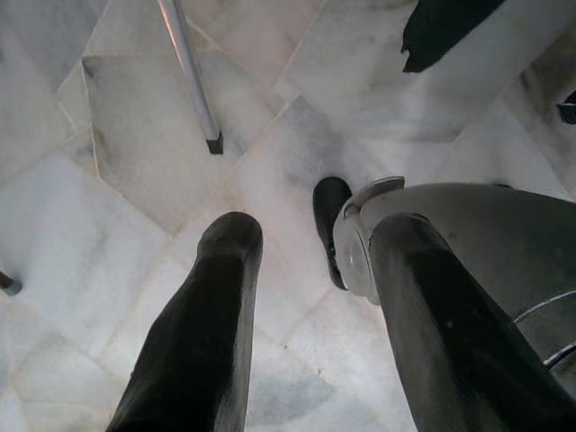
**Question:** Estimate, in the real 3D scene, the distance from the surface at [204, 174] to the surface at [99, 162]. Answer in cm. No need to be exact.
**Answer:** The direct distance between the surface at [204, 174] and the surface at [99, 162] works out to 18 cm.

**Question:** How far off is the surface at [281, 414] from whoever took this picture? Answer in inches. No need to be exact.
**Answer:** Measured from the camera, the surface at [281, 414] is 26 in away.

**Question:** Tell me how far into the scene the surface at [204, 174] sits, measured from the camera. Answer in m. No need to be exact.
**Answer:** Looking through the camera, the surface at [204, 174] is about 0.61 m away.

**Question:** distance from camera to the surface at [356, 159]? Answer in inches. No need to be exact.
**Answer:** From the viewpoint of this photo, the surface at [356, 159] is 24 in away.

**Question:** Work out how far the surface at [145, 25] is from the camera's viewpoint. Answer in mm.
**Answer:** Looking through the camera, the surface at [145, 25] is about 585 mm away.

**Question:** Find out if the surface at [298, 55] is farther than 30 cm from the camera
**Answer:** yep

